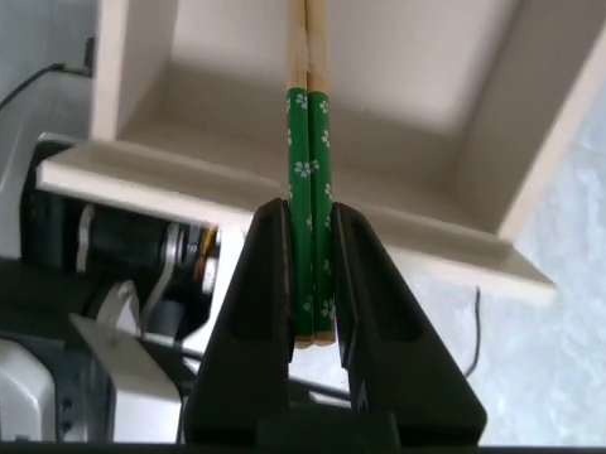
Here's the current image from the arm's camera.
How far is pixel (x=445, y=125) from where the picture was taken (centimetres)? 41.4
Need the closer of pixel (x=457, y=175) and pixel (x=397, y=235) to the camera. pixel (x=397, y=235)
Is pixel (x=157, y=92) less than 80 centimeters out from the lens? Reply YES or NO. YES
